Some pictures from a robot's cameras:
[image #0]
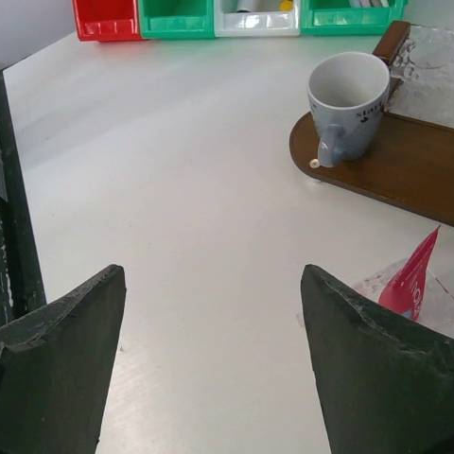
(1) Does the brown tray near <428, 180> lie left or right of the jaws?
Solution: right
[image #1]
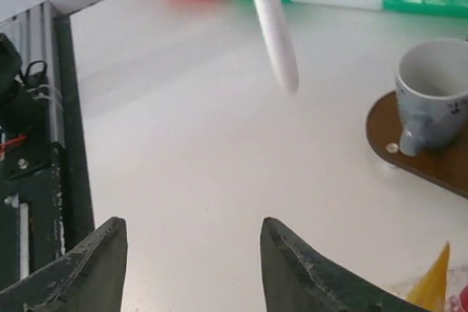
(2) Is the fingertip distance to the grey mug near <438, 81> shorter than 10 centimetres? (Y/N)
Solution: N
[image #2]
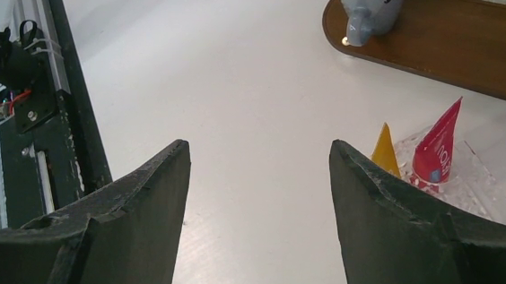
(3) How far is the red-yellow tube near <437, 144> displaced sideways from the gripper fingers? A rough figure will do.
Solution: right 12 centimetres
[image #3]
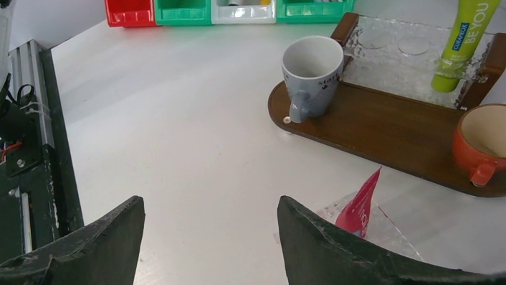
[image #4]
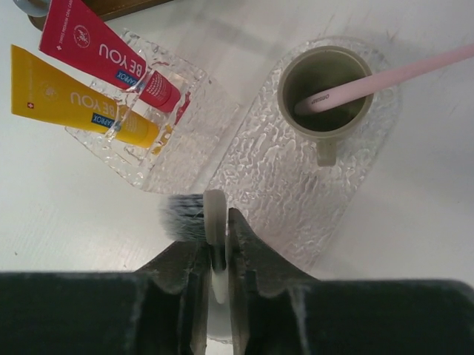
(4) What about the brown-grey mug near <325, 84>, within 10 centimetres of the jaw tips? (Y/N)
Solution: N
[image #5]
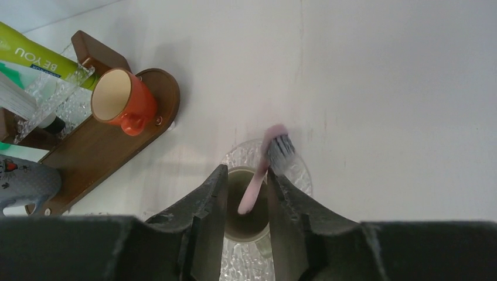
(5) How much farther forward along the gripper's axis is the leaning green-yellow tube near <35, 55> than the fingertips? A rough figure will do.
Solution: 19 centimetres
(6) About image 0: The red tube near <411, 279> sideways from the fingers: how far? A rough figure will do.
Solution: right 12 centimetres
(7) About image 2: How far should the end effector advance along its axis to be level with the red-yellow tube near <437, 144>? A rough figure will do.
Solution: 6 centimetres
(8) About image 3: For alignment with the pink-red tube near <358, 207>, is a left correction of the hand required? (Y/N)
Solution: N
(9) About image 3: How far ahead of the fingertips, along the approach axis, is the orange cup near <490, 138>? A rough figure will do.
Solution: 13 centimetres
